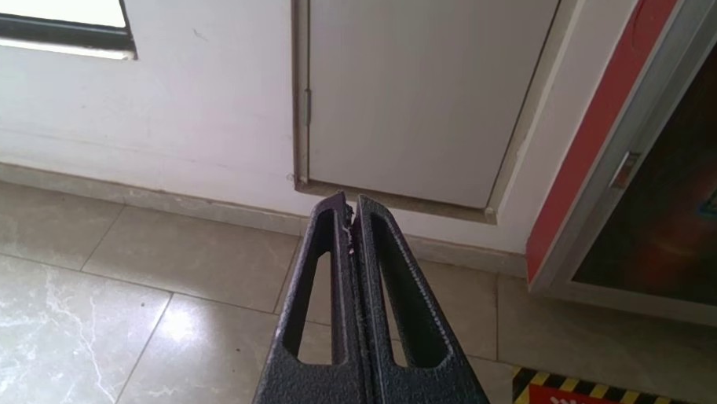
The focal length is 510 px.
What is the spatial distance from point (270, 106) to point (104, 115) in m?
0.501

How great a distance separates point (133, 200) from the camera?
157.7cm

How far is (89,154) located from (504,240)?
1.245m

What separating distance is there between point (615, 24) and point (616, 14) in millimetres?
20

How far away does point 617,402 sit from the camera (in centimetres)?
126.1

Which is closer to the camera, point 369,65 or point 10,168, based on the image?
point 369,65

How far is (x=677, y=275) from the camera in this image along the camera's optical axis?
3.876 feet

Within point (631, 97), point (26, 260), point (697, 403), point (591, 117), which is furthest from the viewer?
point (26, 260)

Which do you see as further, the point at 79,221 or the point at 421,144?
the point at 79,221

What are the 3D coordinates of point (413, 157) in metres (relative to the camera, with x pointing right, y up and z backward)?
(0.137, 0.114, -1.350)

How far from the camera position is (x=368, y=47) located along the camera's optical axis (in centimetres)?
116.2

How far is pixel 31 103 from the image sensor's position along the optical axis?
1.393 meters

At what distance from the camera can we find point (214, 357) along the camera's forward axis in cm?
124.9

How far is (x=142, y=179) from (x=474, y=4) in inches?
41.63

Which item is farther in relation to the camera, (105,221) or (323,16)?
(105,221)

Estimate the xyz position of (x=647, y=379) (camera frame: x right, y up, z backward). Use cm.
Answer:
(71.2, -44.1, -131.3)

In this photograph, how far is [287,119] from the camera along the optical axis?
129.1 cm

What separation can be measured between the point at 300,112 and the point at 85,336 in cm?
81.2

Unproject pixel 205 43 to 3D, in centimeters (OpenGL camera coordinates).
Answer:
(-35.9, 37.0, -118.2)

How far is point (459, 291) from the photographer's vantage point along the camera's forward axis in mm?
1464

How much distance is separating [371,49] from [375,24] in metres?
0.058

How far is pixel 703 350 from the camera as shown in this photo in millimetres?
1388

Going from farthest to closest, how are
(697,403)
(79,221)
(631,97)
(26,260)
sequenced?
(79,221) → (26,260) → (697,403) → (631,97)
